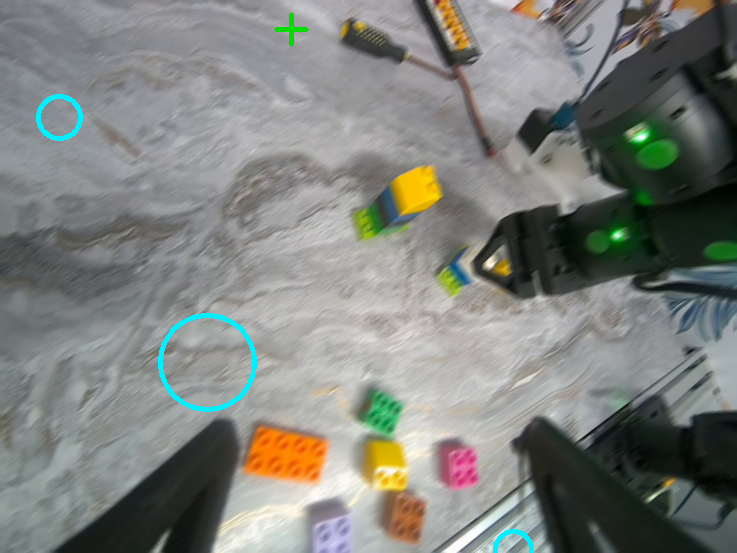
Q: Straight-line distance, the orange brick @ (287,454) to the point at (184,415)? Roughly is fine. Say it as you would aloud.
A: Nine centimetres.
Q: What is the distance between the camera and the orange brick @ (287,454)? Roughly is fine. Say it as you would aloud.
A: Twenty-seven centimetres.
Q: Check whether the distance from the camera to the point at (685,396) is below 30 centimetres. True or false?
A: False.
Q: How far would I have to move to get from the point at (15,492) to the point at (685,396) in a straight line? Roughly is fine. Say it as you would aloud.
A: Eighty-five centimetres.
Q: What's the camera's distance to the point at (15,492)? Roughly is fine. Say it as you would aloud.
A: Twenty-one centimetres.
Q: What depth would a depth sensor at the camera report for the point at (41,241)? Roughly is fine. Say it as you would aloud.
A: Twenty-four centimetres.
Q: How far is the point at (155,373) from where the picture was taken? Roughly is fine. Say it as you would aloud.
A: Twenty-five centimetres.
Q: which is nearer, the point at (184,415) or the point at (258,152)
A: The point at (184,415).
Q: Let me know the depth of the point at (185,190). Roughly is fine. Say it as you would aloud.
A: Twenty-nine centimetres.
